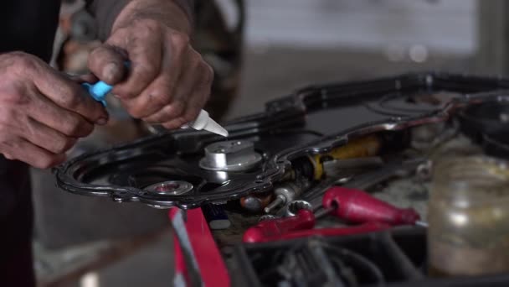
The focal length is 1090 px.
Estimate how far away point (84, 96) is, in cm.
121.4
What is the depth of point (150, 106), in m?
1.25
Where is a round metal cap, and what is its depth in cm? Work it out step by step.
Location: (230, 156)
Opposite edges: (200, 160), (259, 154)
Size in pixels = sqrt((259 - 200)^2 + (160 - 154)^2) = 59 px
Actual size ≈ 7.3 cm
Distance = focal length * actual size / size in pixels = 1090 * 7.3 / 59 = 134.9 cm
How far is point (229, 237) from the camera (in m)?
1.24
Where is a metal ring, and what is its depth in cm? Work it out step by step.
Location: (170, 188)
Opposite edges: (144, 189), (192, 186)
Size in pixels = sqrt((192 - 144)^2 + (189 - 186)^2) = 48 px
Actual size ≈ 5.5 cm
Distance = focal length * actual size / size in pixels = 1090 * 5.5 / 48 = 124.9 cm
